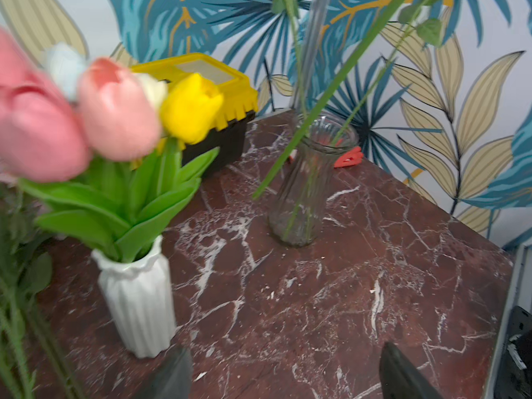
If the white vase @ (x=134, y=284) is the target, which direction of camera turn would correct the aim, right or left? Left
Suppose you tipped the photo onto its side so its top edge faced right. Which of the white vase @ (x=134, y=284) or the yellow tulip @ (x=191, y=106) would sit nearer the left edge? The white vase
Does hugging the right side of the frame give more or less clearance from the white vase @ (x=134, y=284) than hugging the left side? More
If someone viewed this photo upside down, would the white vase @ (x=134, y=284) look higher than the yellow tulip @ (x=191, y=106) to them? Yes
